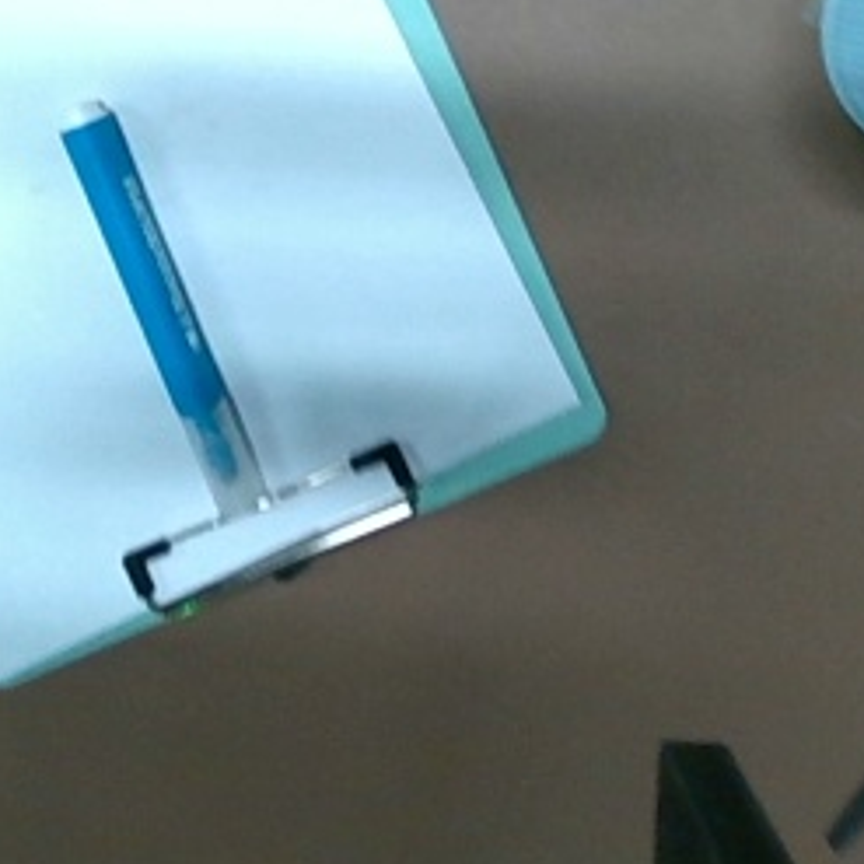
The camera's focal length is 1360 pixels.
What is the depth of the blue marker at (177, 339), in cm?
41.8
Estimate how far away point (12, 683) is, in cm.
44.3
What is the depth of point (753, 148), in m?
0.401
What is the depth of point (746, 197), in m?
0.404
